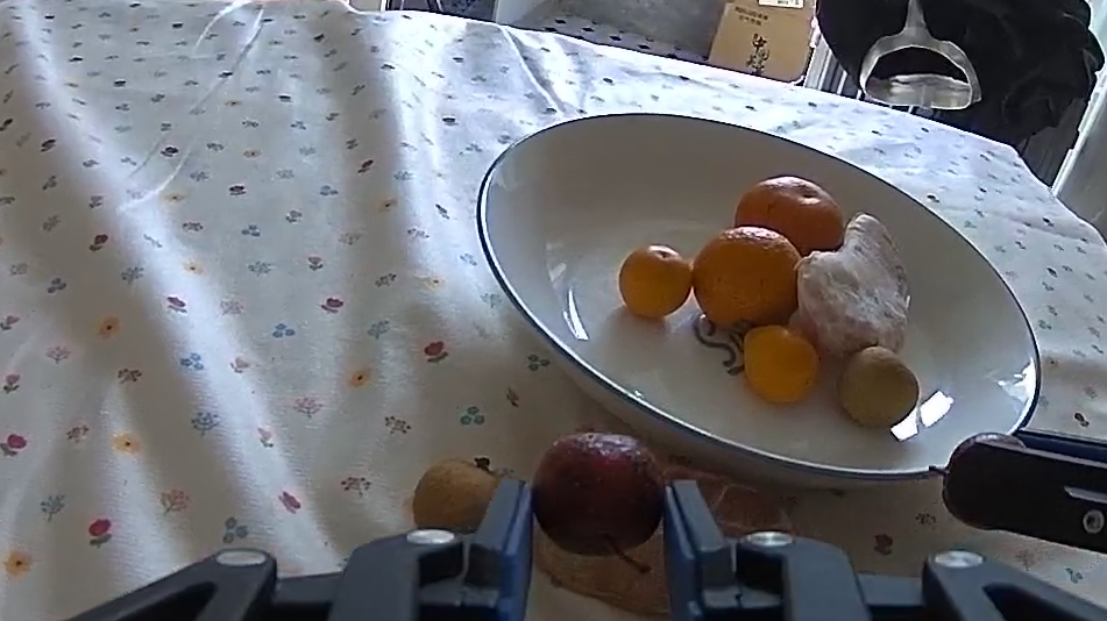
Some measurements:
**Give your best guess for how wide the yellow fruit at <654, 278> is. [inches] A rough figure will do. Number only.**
1

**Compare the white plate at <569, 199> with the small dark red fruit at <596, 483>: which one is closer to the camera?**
small dark red fruit

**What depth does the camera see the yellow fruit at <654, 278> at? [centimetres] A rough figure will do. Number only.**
30

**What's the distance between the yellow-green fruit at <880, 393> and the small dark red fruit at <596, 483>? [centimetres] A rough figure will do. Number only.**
16

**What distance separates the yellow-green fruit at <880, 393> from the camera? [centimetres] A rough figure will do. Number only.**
27

